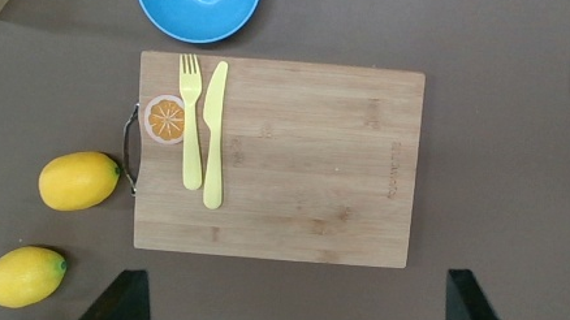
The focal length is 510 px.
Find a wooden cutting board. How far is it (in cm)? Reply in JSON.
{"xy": [319, 137], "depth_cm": 59.3}
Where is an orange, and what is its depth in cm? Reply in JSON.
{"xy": [165, 109], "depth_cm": 58.4}
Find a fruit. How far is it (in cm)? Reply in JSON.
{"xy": [27, 273], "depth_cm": 56.1}
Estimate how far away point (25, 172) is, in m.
0.606
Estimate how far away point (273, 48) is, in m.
0.596
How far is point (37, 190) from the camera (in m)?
0.608
